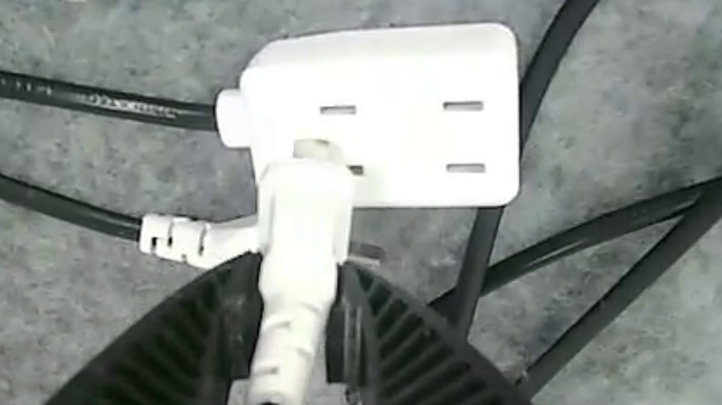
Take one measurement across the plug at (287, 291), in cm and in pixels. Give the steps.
Real span ≈ 1.2 cm
Opposite edges: (260, 290), (335, 293)
Span in pixels = √((335 − 260)² + (293 − 290)²) = 75 px
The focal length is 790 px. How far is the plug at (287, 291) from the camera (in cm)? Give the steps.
Depth = focal length × real span / span in pixels = 790 × 1.2 / 75 = 12.6 cm
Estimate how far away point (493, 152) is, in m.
0.15
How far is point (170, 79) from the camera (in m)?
0.16
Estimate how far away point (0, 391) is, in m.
0.20
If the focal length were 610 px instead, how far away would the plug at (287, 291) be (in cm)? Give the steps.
Depth = focal length × real span / span in pixels = 610 × 1.2 / 75 = 9.8 cm
